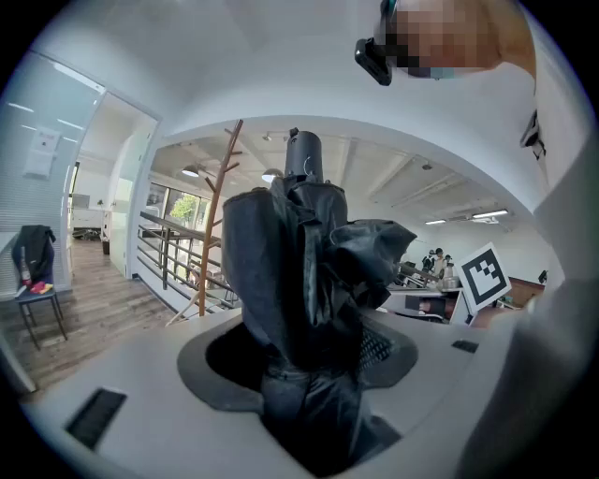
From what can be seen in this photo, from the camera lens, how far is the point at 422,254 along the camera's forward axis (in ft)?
16.438

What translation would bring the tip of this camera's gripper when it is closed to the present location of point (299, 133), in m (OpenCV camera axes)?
(-0.008, -0.159, 0.014)

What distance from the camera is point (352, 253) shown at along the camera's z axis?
8.4 cm

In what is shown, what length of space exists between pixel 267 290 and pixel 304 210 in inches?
2.01

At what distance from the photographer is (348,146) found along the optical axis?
11.097 feet

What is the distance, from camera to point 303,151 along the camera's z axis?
0.394ft

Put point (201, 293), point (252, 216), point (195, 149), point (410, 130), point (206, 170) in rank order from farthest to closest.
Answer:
point (206, 170), point (195, 149), point (410, 130), point (201, 293), point (252, 216)

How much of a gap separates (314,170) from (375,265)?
0.303 ft

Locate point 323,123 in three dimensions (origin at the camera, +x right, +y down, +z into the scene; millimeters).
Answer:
(225, -1046, 1086)

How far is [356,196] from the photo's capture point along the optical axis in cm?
576.1

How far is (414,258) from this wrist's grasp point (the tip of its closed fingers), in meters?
6.931

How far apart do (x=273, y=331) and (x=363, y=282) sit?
2.58 inches

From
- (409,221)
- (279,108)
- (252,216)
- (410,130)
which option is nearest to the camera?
(252,216)

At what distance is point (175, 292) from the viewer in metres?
1.447

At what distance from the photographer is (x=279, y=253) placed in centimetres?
6.9

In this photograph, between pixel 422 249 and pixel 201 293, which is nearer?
pixel 201 293

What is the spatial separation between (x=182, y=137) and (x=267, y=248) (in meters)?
2.629

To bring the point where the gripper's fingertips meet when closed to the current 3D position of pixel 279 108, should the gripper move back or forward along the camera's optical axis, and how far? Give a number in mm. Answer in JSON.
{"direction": "forward", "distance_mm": 944}

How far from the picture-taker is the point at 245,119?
1.140m

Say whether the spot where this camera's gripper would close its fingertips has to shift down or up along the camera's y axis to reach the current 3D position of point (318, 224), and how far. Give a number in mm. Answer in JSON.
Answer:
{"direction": "up", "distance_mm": 62}

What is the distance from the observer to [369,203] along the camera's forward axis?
18.758ft

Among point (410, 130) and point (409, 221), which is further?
point (409, 221)

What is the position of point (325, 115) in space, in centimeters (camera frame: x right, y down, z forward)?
(22.6, -105.0, 98.3)

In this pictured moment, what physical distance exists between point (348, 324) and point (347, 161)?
5.010 meters

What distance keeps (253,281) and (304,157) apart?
0.112m

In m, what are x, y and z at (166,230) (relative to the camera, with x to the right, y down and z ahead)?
(-1.699, -0.093, 1.427)
